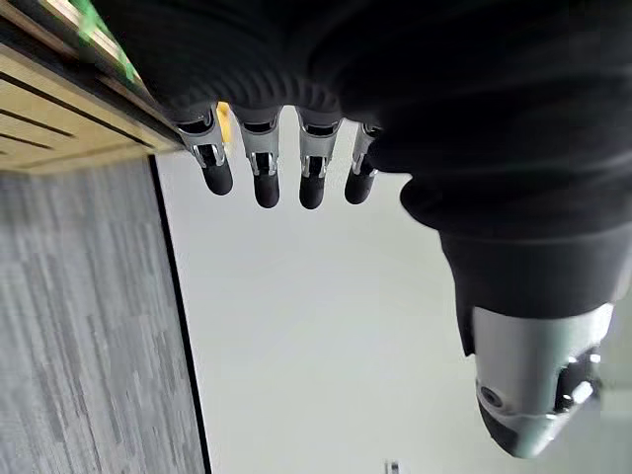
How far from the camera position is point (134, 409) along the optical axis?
1251 millimetres

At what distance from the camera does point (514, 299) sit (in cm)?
6.4

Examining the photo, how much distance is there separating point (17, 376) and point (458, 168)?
1.160 metres

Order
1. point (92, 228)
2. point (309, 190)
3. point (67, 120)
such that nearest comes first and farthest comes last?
point (309, 190), point (67, 120), point (92, 228)

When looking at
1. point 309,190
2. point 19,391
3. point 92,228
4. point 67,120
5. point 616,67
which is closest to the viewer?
point 616,67

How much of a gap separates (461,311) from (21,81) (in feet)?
2.009

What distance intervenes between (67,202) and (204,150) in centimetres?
121.2

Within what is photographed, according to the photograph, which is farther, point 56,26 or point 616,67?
point 56,26

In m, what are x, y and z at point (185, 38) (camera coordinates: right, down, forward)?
(-0.028, -0.043, 0.061)

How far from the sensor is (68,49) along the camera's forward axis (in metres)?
0.340

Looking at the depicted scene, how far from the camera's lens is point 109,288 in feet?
3.864

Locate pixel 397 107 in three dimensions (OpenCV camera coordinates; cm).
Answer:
(1.5, -2.8, 5.9)

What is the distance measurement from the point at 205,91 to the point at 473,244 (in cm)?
7.7

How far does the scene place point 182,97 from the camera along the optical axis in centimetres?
8.2

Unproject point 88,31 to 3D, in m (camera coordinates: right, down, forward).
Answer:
(-0.257, -0.236, 0.321)

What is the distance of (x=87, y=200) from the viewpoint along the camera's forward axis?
111.5 cm

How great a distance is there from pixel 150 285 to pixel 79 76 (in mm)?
1265

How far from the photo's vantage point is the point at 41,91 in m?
0.442

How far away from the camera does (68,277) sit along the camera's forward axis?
987 millimetres

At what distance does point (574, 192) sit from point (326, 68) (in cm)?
5.1

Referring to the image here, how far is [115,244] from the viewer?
1.242 m

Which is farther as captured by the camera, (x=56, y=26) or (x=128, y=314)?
(x=128, y=314)
